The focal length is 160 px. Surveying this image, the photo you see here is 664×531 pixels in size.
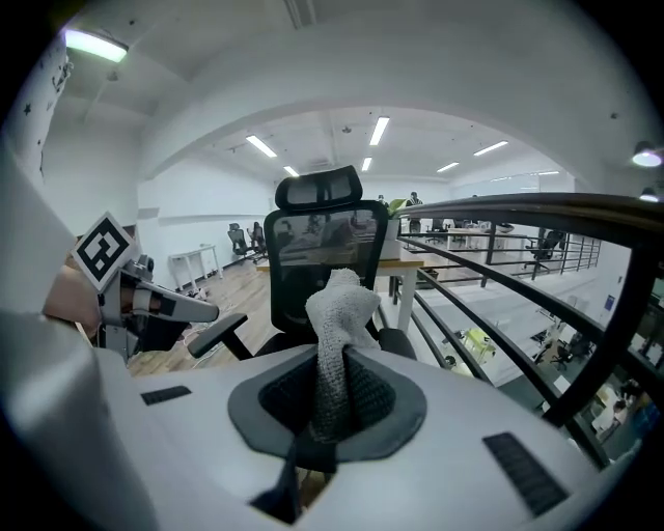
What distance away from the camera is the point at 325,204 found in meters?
0.577

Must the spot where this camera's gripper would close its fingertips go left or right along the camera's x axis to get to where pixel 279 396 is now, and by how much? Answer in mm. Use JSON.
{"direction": "left", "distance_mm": 18}

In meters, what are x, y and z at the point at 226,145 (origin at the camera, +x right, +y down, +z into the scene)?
(-2.497, -2.867, 2.698)

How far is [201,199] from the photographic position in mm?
2806

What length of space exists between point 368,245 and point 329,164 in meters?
5.483

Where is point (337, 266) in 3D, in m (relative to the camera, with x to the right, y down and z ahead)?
(0.017, -0.005, 0.576)

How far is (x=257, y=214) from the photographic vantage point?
505.9 cm

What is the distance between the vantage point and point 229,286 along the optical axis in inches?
99.71

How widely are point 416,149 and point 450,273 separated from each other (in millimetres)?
3810

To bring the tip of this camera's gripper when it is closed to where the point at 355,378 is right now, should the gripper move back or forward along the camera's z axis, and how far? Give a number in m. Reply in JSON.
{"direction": "back", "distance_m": 0.028}

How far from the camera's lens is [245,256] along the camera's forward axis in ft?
14.678

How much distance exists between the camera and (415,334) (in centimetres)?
91.9

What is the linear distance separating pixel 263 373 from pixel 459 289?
87.39 inches

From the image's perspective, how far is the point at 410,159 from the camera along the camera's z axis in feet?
13.199

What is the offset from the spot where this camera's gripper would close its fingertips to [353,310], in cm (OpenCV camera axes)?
(2.1, -2.2, 0.1)

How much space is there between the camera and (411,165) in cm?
438.9

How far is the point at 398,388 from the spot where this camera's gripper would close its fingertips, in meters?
0.065

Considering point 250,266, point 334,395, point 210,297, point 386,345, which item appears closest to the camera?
point 334,395

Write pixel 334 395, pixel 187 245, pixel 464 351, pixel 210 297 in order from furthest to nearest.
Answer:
pixel 187 245 → pixel 210 297 → pixel 464 351 → pixel 334 395

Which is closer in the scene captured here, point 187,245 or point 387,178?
point 187,245

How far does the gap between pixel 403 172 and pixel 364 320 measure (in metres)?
6.138

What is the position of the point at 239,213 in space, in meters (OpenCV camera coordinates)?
(-2.811, -1.632, 4.144)

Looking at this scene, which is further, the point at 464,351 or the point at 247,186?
the point at 247,186

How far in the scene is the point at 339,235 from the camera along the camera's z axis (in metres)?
0.572

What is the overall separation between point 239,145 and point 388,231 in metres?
4.345

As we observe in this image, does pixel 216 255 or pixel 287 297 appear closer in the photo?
pixel 287 297

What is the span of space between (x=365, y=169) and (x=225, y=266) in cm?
531.9
